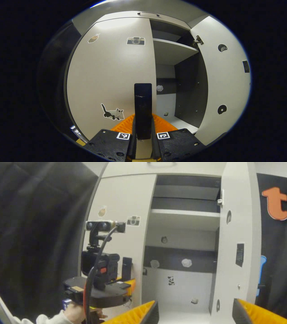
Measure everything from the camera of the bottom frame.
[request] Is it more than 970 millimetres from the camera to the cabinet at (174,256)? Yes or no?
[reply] No.
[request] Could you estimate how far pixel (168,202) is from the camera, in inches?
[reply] 28.4 inches.
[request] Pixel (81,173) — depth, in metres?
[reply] 0.960 metres.
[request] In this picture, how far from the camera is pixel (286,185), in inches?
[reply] 22.6 inches.
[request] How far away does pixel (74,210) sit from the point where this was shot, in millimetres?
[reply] 973 millimetres.
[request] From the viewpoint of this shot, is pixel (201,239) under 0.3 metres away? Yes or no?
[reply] No.
